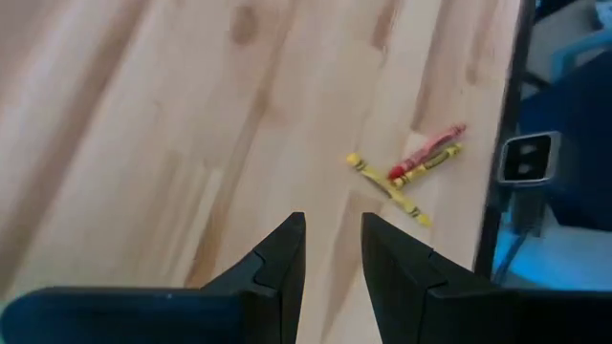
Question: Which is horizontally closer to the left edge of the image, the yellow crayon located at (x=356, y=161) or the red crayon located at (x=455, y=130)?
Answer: the yellow crayon

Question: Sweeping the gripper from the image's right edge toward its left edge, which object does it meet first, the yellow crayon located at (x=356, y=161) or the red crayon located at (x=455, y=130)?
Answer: the red crayon

